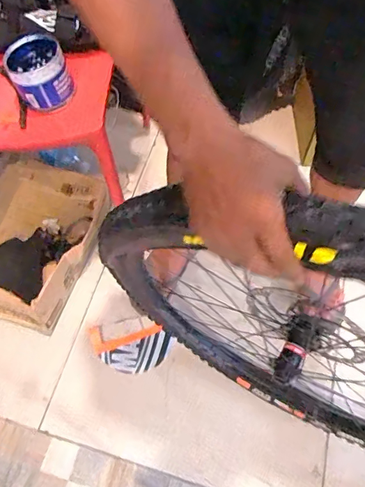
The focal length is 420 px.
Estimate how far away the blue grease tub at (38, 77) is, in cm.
75.6
